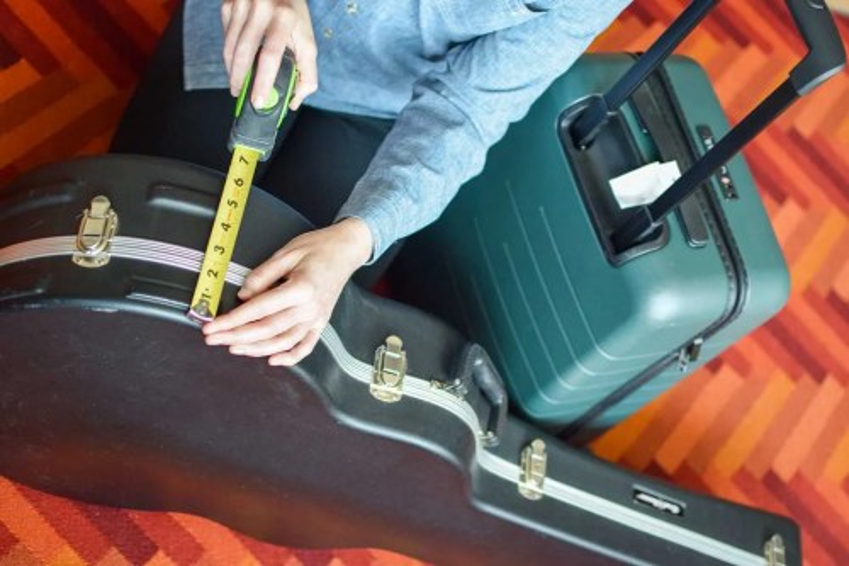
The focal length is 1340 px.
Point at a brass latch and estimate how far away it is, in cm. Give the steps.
Position in the image: (95, 233)
Edges: (87, 266), (104, 198)
Apparent size = sqrt((104 - 87)^2 + (266 - 198)^2) = 70 px
Physical size ≈ 6.6 cm
Depth = focal length * physical size / apparent size = 1340 * 6.6 / 70 = 126.3 cm
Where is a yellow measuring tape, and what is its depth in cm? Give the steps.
Position in the image: (224, 235)
Edges: (199, 322), (248, 148)
Apparent size = sqrt((248 - 199)^2 + (322 - 148)^2) = 181 px
Physical size ≈ 17.3 cm
Depth = focal length * physical size / apparent size = 1340 * 17.3 / 181 = 128.1 cm
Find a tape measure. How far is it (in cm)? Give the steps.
Position in the image: (238, 182)
Edges: (197, 322), (286, 53)
Apparent size = sqrt((286 - 197)^2 + (322 - 53)^2) = 283 px
Physical size ≈ 27.0 cm
Depth = focal length * physical size / apparent size = 1340 * 27.0 / 283 = 127.8 cm
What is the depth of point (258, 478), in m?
1.555
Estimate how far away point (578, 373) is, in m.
1.614
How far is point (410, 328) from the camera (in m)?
1.486
